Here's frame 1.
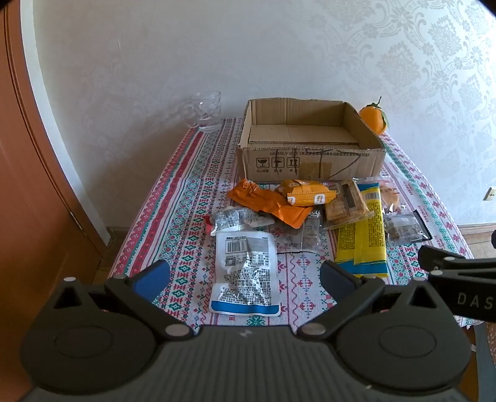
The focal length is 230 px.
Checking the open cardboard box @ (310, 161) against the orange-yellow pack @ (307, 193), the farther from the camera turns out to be the open cardboard box.
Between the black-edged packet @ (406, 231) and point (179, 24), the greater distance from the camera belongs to point (179, 24).
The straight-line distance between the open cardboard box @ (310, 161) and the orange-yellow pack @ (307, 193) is 3.0 in.
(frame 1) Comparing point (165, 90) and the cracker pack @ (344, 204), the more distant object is point (165, 90).
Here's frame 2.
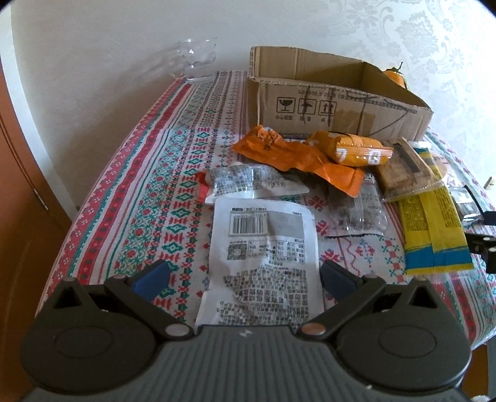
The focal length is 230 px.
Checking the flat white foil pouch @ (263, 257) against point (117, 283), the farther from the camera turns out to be the flat white foil pouch @ (263, 257).
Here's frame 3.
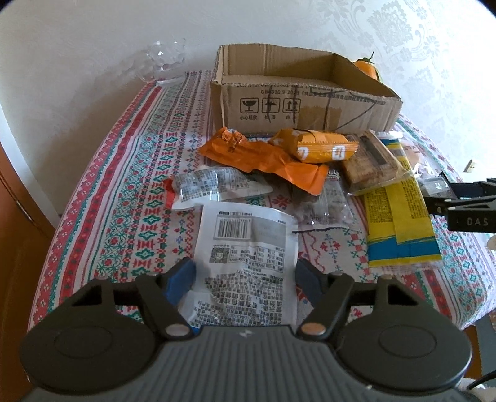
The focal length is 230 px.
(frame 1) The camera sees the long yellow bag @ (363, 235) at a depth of 10.6 in.
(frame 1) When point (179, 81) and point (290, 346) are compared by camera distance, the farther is point (179, 81).
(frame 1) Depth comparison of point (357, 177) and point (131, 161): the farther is point (131, 161).
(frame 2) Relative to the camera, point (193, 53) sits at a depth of 15.2 in.
